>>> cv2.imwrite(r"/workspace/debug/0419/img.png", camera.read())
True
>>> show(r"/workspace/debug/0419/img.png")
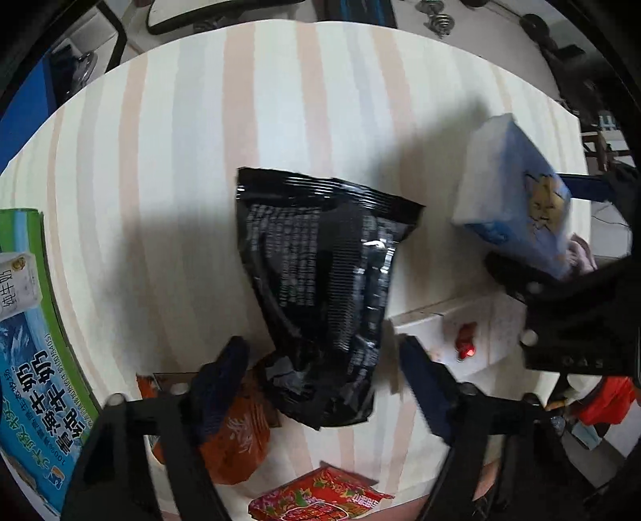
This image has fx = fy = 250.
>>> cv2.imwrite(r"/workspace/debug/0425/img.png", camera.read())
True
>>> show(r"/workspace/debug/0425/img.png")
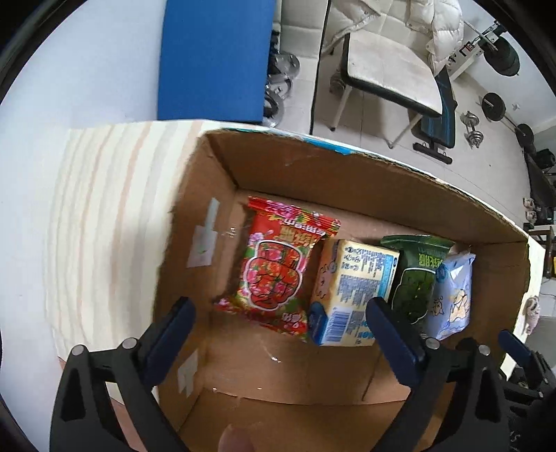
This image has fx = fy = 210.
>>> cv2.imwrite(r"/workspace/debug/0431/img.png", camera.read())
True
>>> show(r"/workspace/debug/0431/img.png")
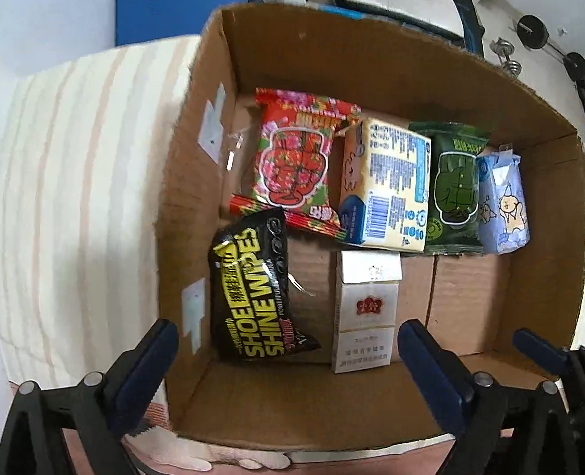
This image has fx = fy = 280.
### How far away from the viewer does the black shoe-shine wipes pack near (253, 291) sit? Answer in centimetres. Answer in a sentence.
The camera sees the black shoe-shine wipes pack near (253, 291) at a depth of 18.6 cm.

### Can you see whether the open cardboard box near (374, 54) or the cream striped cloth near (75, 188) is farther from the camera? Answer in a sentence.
Looking at the open cardboard box near (374, 54) and the cream striped cloth near (75, 188), the one further back is the cream striped cloth.

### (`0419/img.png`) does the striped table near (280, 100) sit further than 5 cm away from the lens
yes

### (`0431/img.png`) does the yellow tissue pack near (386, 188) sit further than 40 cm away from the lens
no

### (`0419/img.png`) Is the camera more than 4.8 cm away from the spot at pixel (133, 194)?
yes

